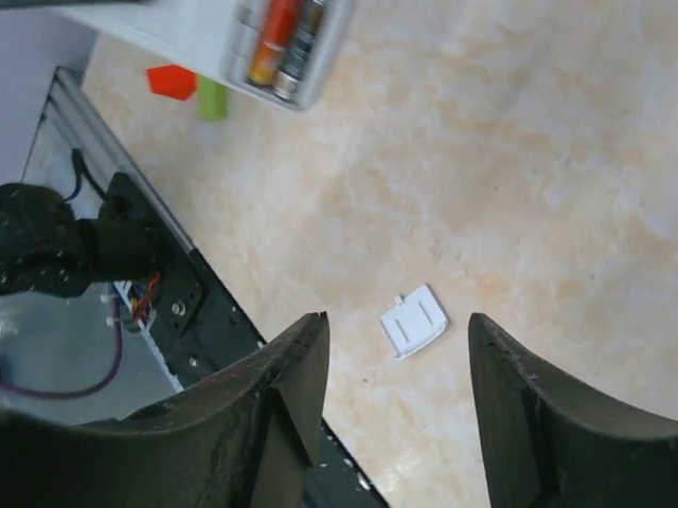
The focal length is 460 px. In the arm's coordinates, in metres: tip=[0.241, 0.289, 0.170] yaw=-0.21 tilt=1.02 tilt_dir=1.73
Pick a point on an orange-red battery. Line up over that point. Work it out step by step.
Orange-red battery: at (274, 44)
Spot straight below the gripper: (526, 302)
Error right in the picture: about -0.043 m
Error up in the picture: about 0.098 m
Picture right, in the arm's axes = (cos(yaw), sin(yaw)) = (cos(-0.21), sin(-0.21)) = (0.978, -0.208)
Picture up, in the arm's axes = (-sin(yaw), cos(yaw)) = (0.208, 0.978)
Move = error right * picture right + error up * picture up = -0.043 * (0.978, -0.208) + 0.098 * (0.208, 0.978) = (-0.022, 0.105) m
Target = tip + move = (0.241, 0.289) + (-0.022, 0.105) = (0.219, 0.394) m
Length of the move = sqrt((-0.022)^2 + 0.105^2) = 0.107 m
Lined up already (within 0.02 m)? 0.107 >= 0.02, so no
